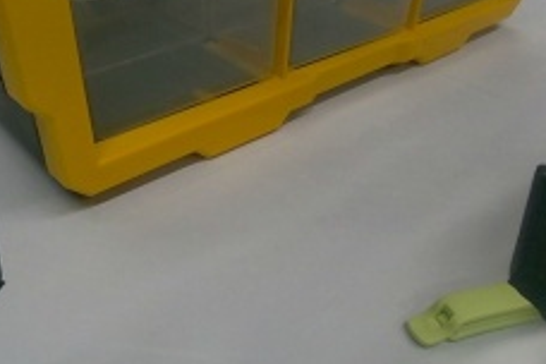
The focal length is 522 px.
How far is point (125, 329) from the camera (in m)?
0.187
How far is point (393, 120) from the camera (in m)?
0.309
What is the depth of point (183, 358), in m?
0.178
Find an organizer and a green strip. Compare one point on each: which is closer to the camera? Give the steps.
Organizer: pixel (238, 34), depth ≈ 25.8 cm
Green strip: pixel (470, 317), depth ≈ 18.0 cm
Compare the depths: 18.0 < 25.8
Answer: green strip
